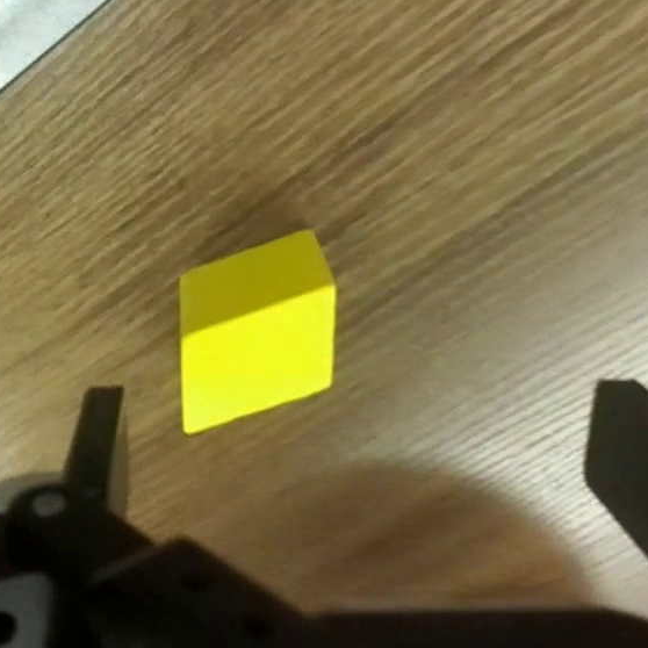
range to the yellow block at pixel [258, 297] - 21.6 centimeters
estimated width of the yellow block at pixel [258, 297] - 4.0 centimeters
